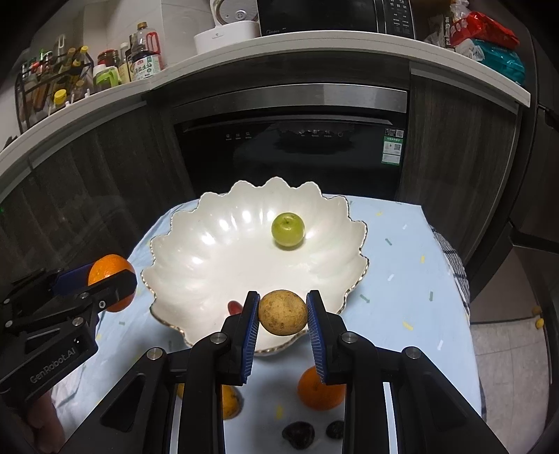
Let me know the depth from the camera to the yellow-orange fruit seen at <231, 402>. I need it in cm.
Approx. 15.2cm

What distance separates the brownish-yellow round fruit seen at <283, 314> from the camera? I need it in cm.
Approx. 10.0cm

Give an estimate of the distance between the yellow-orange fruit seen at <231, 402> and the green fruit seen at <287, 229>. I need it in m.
Approx. 0.220m

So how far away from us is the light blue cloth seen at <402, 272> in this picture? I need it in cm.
Approx. 26.4cm

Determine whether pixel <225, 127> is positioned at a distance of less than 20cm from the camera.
No

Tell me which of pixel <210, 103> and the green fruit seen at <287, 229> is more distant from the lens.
Pixel <210, 103>

